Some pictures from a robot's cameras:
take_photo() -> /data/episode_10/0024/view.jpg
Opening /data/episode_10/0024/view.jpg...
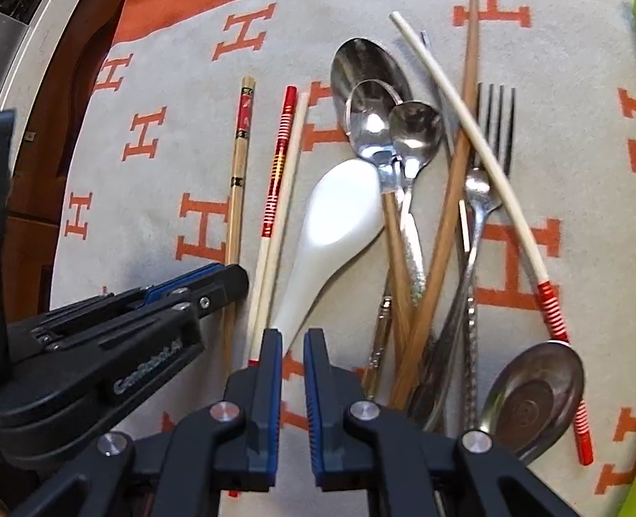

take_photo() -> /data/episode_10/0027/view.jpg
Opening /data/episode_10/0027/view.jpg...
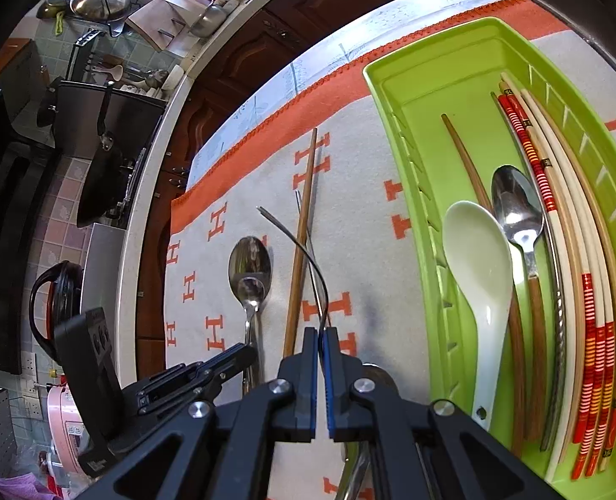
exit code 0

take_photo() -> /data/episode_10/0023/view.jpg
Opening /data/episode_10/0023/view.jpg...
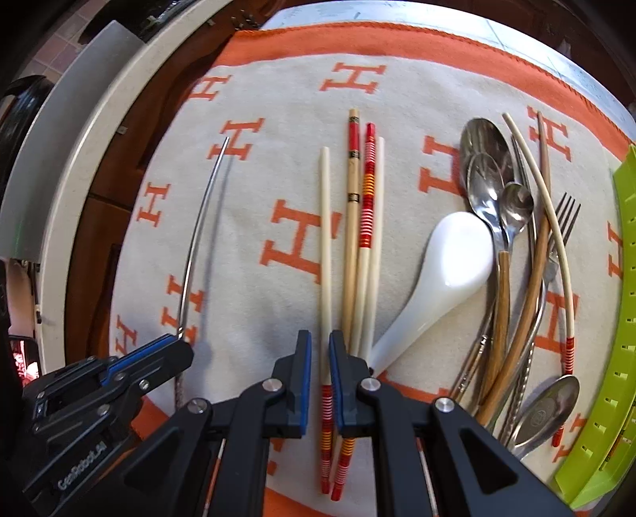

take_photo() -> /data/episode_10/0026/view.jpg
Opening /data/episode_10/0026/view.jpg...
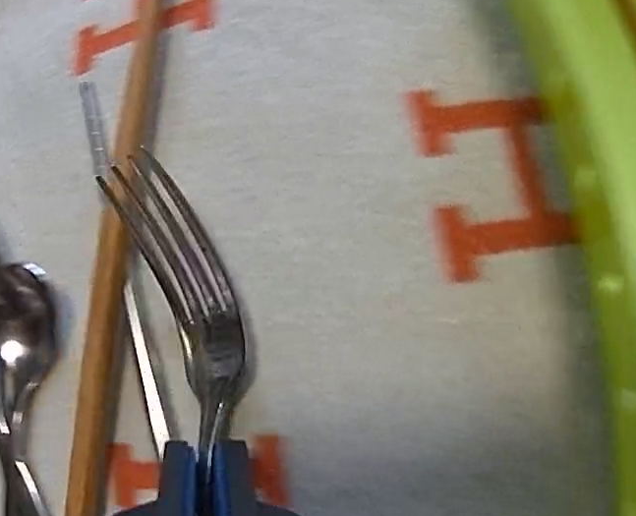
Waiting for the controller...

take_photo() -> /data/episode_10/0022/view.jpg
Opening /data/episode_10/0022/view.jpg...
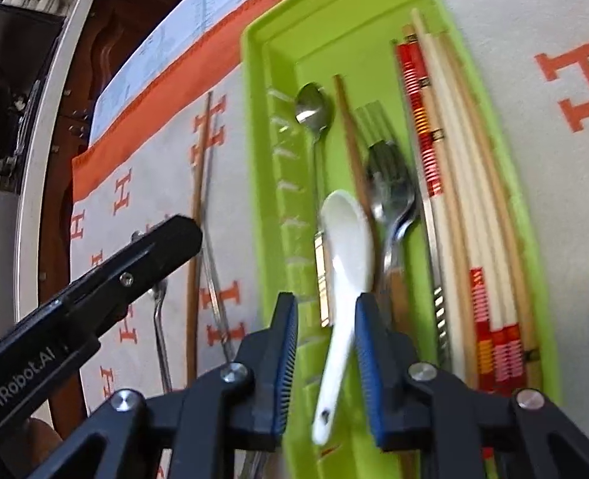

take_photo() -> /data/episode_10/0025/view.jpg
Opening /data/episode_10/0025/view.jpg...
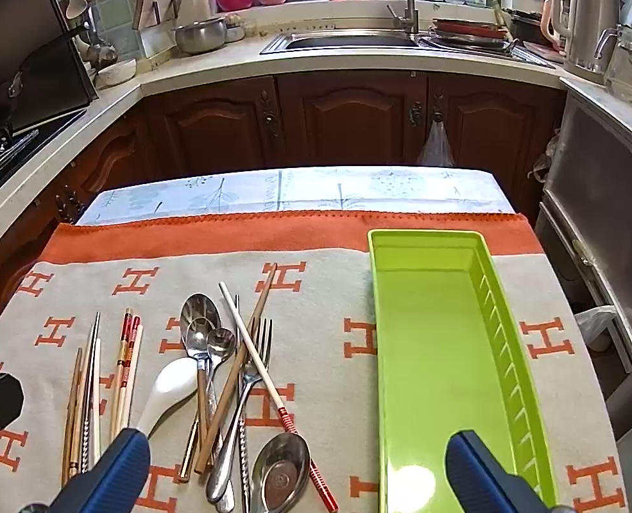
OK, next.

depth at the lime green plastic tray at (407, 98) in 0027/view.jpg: 16.2 cm
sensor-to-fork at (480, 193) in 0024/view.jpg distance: 14.3 cm
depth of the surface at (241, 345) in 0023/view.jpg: 14.4 cm
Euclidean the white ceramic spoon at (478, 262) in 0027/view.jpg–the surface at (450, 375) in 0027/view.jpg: 5.5 cm
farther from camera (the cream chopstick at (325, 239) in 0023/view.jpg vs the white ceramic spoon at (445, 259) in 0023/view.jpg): the cream chopstick
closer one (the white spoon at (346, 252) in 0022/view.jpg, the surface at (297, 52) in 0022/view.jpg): the white spoon at (346, 252) in 0022/view.jpg
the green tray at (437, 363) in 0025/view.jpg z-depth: 30.0 cm
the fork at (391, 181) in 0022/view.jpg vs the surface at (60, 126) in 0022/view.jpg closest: the fork at (391, 181) in 0022/view.jpg
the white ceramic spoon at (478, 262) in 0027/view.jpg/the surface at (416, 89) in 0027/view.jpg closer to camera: the white ceramic spoon at (478, 262) in 0027/view.jpg
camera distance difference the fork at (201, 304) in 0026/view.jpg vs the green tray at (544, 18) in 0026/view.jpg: 4.2 cm
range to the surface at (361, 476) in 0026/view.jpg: 11.6 cm
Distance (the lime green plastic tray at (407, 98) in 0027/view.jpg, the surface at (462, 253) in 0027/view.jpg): 12.8 cm
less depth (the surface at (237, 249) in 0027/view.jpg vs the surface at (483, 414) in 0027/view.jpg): the surface at (483, 414) in 0027/view.jpg
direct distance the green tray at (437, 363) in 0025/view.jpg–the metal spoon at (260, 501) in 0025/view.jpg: 17.4 cm
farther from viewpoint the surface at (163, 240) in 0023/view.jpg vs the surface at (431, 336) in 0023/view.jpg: the surface at (163, 240) in 0023/view.jpg
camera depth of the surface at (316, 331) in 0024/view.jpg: 12.0 cm
